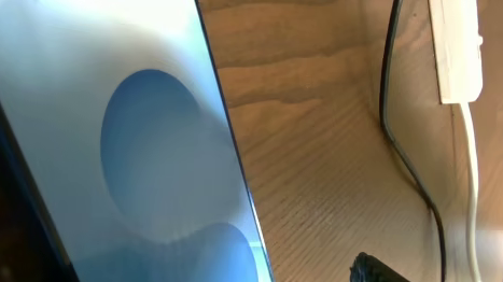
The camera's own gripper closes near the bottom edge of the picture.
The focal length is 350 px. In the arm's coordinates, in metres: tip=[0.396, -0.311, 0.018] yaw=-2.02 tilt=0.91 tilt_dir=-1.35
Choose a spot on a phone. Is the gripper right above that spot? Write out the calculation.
Phone: at (69, 34)
Where the gripper would land: (202, 264)
Gap right in the picture ≈ -0.040 m
Gap up in the picture ≈ 0.057 m
Picture right, in the arm's axes = (cos(yaw), sin(yaw)) = (cos(-2.02), sin(-2.02)) = (-0.434, -0.901)
Picture up, in the arm's axes = (-sin(yaw), cos(yaw)) = (0.901, -0.434)
Move = gap right × picture right + gap up × picture up = -0.040 × (-0.434, -0.901) + 0.057 × (0.901, -0.434) = (0.069, 0.011) m
Goal = tip + move = (0.396, -0.311) + (0.069, 0.011) = (0.465, -0.300) m
Length of the move = √(0.069² + 0.011²) = 0.070 m
Lined up (within 0.02 m)? 0.070 ≥ 0.02, so no
